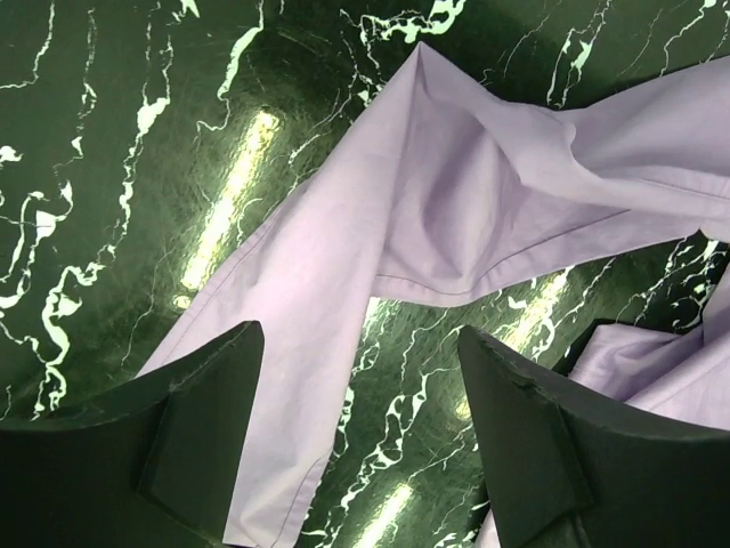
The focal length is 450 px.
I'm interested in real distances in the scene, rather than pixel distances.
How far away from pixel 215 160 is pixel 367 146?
4.25 inches

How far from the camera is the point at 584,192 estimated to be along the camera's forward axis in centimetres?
21.9

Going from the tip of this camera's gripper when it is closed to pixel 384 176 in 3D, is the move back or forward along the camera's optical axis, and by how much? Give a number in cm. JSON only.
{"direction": "forward", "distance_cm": 11.5}

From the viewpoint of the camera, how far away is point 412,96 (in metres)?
0.251

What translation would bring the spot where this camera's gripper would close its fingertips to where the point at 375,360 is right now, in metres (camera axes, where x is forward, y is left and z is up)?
(0.199, -0.009, -0.045)

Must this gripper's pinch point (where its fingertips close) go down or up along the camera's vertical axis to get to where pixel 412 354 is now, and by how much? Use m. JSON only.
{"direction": "down", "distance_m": 0.040}

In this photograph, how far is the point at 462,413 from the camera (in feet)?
1.208

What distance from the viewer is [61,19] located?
0.869ft

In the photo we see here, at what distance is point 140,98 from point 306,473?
288 mm

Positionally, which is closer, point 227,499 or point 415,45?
point 227,499

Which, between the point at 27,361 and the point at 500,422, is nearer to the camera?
the point at 500,422

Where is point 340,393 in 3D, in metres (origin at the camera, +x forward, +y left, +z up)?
(0.319, 0.019, -0.082)

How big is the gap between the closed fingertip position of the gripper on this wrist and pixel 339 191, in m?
0.140

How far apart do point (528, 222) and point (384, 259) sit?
0.104 metres

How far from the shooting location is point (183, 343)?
337 mm

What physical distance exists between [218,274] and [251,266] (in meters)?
0.034

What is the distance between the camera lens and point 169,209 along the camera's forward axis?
0.999 feet

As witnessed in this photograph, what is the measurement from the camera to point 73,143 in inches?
11.35

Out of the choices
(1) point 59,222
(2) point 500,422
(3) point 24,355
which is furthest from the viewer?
(3) point 24,355

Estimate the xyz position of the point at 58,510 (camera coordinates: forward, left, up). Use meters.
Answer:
(0.058, 0.040, -0.030)

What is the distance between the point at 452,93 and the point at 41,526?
25.2cm

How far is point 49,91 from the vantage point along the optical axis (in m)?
0.278

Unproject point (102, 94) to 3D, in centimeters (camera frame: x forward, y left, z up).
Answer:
(27.9, 16.8, 11.7)

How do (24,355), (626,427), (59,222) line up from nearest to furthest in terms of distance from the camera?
1. (626,427)
2. (59,222)
3. (24,355)

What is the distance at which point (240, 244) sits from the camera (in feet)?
1.030

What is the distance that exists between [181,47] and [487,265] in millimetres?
242

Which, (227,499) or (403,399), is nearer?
(227,499)
